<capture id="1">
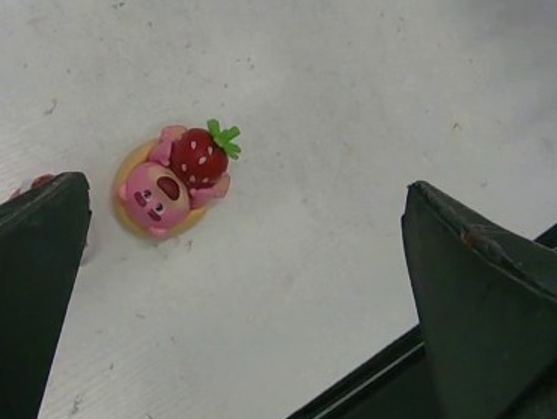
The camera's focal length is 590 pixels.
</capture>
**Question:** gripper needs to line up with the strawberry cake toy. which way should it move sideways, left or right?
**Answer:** left

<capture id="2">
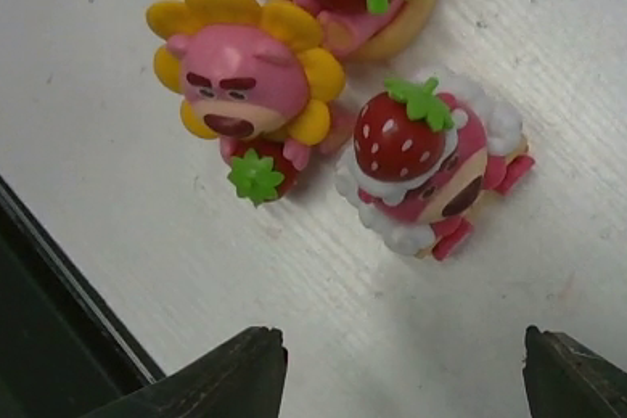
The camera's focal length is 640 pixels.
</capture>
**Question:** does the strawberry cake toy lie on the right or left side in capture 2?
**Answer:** right

